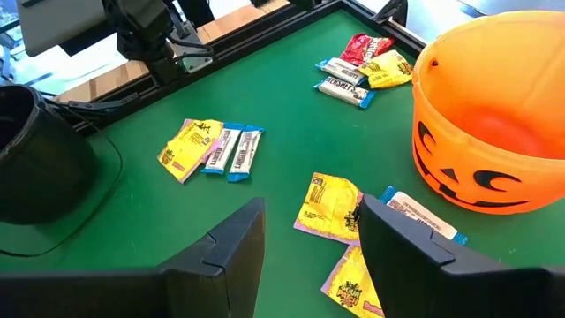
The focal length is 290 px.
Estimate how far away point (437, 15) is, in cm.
51.5
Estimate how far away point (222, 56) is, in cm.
54.8
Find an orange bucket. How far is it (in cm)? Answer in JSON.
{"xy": [489, 79], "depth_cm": 31.8}
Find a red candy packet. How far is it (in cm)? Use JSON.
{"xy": [365, 47], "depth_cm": 47.6}
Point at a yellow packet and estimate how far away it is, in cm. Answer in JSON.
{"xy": [348, 287], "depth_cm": 28.4}
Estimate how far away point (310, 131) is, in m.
0.416
